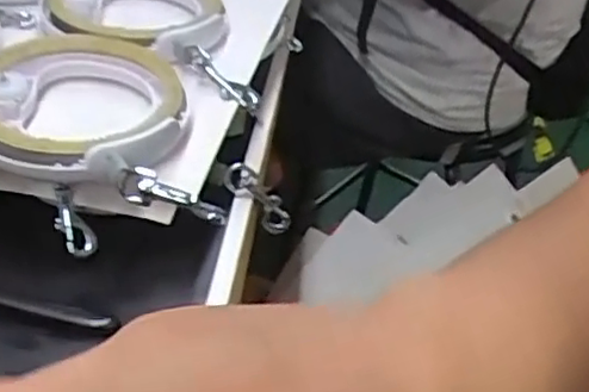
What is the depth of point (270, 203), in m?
0.494
